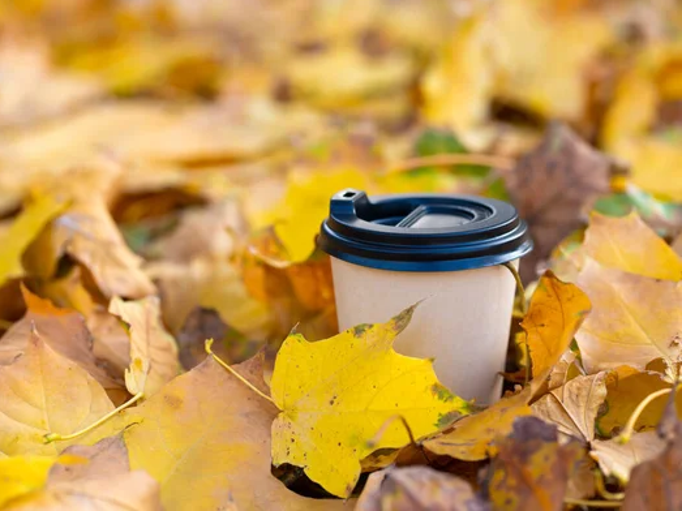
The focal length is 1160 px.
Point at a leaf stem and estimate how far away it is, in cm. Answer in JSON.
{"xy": [94, 424], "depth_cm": 43.6}
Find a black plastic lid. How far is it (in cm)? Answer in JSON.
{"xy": [423, 231], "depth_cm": 42.7}
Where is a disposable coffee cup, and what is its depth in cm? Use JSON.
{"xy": [432, 275], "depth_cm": 43.3}
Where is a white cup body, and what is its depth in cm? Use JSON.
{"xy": [438, 318], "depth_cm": 44.6}
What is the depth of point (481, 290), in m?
0.444
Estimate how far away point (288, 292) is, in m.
0.533
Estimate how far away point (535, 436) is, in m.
0.377
